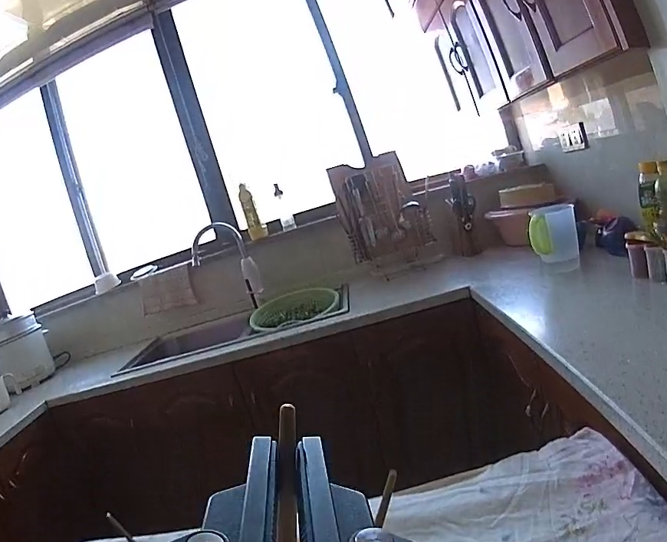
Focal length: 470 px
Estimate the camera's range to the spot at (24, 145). 1.95 metres
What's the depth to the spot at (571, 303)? 0.89 metres
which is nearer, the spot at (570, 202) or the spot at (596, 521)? the spot at (596, 521)
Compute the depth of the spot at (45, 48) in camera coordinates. 1.83 metres
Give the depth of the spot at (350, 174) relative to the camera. 1.68 metres
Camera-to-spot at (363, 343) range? 1.30 metres
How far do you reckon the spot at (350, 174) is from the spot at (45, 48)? 1.65 metres
